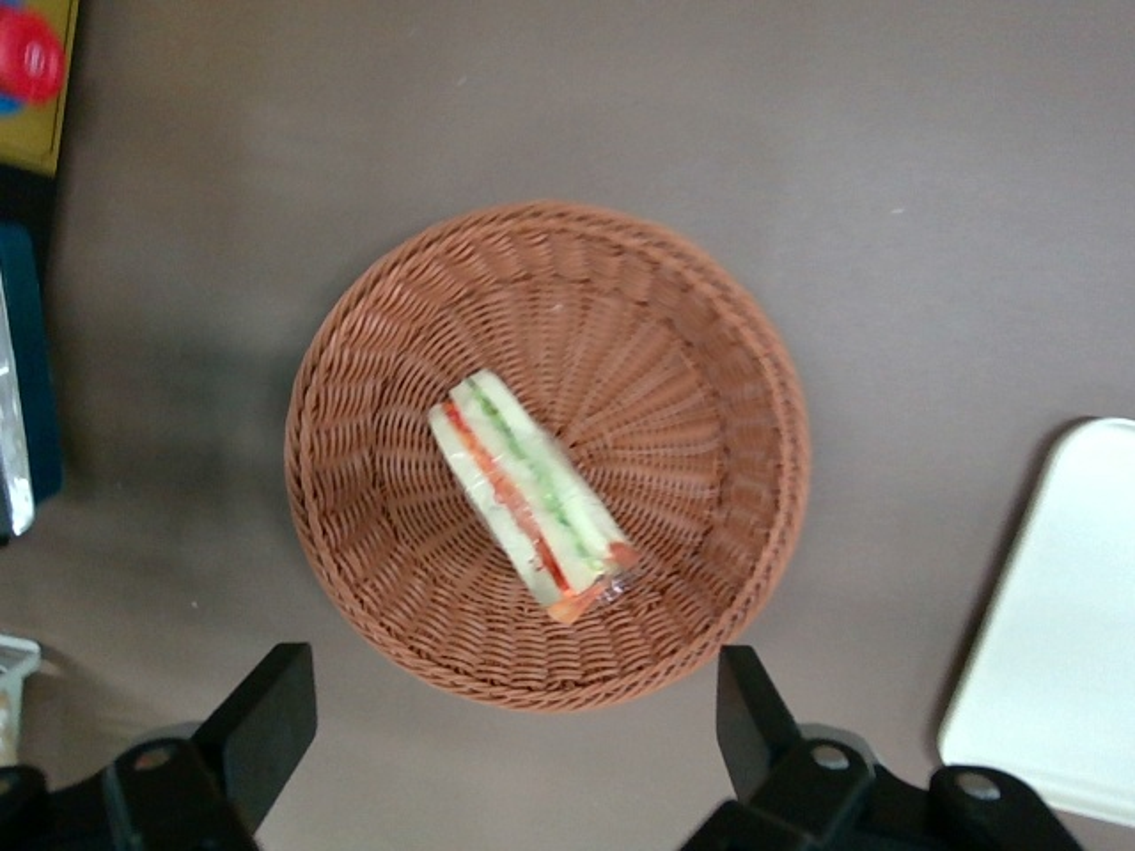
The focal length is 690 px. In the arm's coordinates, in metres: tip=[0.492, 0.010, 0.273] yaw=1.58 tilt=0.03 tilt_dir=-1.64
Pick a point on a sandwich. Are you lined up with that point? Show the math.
Sandwich: at (529, 499)
Where the gripper would land: (556, 477)
Error right in the picture ≈ -0.013 m
Error up in the picture ≈ -0.010 m
Picture right, in the arm's axes = (cos(yaw), sin(yaw)) = (cos(1.58), sin(1.58)) = (-0.009, 1.000)
Picture up, in the arm's axes = (-sin(yaw), cos(yaw)) = (-1.000, -0.009)
Move = error right · picture right + error up · picture up = -0.013 · (-0.009, 1.000) + (-0.010) · (-1.000, -0.009) = (0.010, -0.013) m
Target = tip + move = (0.492, 0.010) + (0.010, -0.013) = (0.502, -0.003) m
Distance to move = √(0.010² + (-0.013)²) = 0.016 m
Lined up (within 0.02 m)? 0.016 < 0.02, so yes
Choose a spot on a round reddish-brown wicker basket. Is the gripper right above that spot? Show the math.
Round reddish-brown wicker basket: at (690, 357)
Where the gripper would land: (556, 477)
Error right in the picture ≈ 0.079 m
Error up in the picture ≈ 0.056 m
Picture right, in the arm's axes = (cos(yaw), sin(yaw)) = (cos(1.58), sin(1.58)) = (-0.009, 1.000)
Picture up, in the arm's axes = (-sin(yaw), cos(yaw)) = (-1.000, -0.009)
Move = error right · picture right + error up · picture up = 0.079 · (-0.009, 1.000) + 0.056 · (-1.000, -0.009) = (-0.057, 0.078) m
Target = tip + move = (0.492, 0.010) + (-0.057, 0.078) = (0.435, 0.088) m
Distance to move = √((-0.057)² + 0.078²) = 0.097 m
Lined up (within 0.02 m)? 0.097 ≥ 0.02, so no
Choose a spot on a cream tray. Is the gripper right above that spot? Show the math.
Cream tray: at (1064, 621)
Where the gripper would land: (556, 477)
Error right in the picture ≈ 0.329 m
Error up in the picture ≈ -0.120 m
Picture right, in the arm's axes = (cos(yaw), sin(yaw)) = (cos(1.58), sin(1.58)) = (-0.009, 1.000)
Picture up, in the arm's axes = (-sin(yaw), cos(yaw)) = (-1.000, -0.009)
Move = error right · picture right + error up · picture up = 0.329 · (-0.009, 1.000) + (-0.120) · (-1.000, -0.009) = (0.117, 0.330) m
Target = tip + move = (0.492, 0.010) + (0.117, 0.330) = (0.609, 0.340) m
Distance to move = √(0.117² + 0.330²) = 0.350 m
Lined up (within 0.02 m)? 0.350 ≥ 0.02, so no
